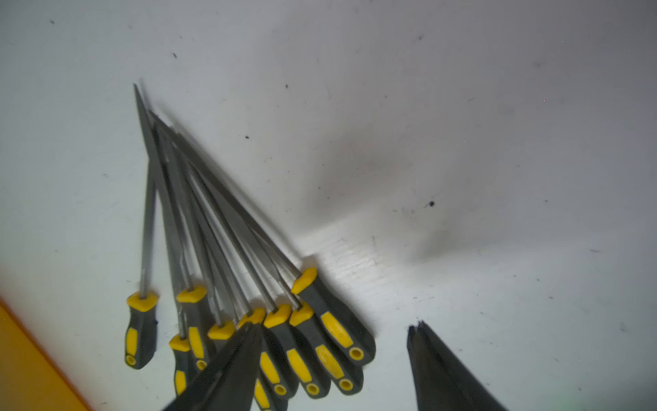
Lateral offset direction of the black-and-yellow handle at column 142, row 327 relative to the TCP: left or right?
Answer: left
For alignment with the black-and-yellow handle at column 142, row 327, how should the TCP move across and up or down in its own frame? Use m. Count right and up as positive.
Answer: [-0.134, -0.058]
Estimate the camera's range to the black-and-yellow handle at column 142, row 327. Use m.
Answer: 0.163
